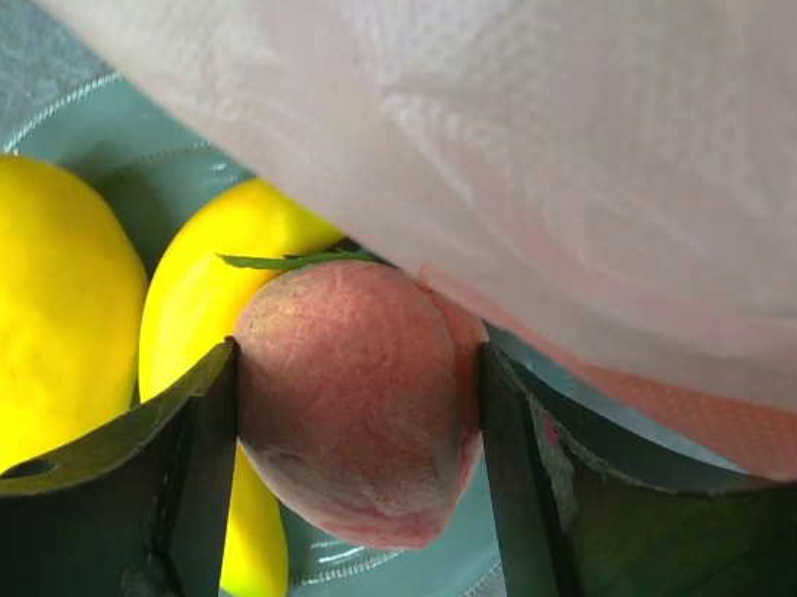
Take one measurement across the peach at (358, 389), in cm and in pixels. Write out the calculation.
Real span ≈ 7.0 cm
Edge pixels: (352, 543), (363, 263)
Apparent span = √((363 - 352)² + (543 - 263)²) = 280 px
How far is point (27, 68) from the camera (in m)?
0.20
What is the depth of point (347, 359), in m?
0.13
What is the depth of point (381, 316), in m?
0.13
